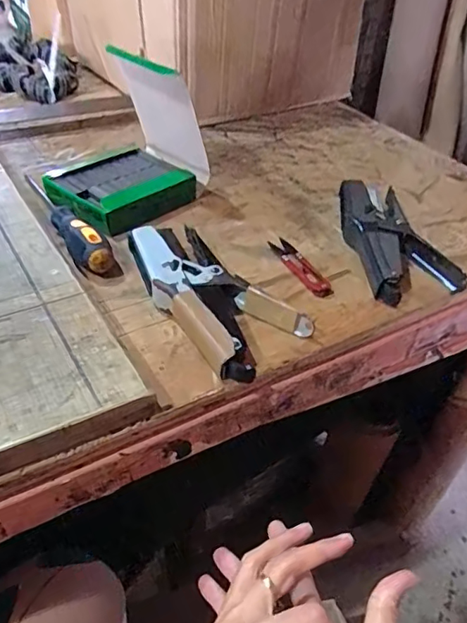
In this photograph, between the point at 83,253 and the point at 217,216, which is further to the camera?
the point at 217,216

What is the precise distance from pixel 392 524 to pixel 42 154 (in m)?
0.884

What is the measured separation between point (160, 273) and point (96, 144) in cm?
37.7

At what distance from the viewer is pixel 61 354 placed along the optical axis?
36.9 centimetres

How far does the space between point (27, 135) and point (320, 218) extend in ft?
1.460

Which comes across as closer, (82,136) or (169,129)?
(169,129)

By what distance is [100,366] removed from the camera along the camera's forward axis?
1.191 ft

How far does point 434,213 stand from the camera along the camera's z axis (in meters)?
0.622

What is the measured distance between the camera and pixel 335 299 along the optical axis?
0.477 m

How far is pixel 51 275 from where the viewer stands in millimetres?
444

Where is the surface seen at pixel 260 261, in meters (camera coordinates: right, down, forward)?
(0.027, -0.048, 0.520)

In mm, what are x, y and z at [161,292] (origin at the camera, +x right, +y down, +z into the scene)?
(-60, -14, 437)

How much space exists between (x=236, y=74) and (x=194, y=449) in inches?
23.03

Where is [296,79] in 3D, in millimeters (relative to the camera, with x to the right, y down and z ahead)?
(100, -358, 845)

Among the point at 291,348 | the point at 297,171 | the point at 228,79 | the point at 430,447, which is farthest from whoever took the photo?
the point at 430,447

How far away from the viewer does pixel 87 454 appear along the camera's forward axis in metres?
0.341

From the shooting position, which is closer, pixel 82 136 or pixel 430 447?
pixel 82 136

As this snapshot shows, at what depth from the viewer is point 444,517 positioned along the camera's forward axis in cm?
116.9

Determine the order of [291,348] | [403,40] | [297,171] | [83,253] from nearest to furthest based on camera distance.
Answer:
[291,348] → [83,253] → [297,171] → [403,40]

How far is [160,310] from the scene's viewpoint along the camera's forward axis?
1.460ft

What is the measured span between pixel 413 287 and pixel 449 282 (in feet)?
0.120

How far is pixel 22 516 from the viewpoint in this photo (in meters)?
0.333

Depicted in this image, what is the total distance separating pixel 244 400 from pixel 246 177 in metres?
0.360
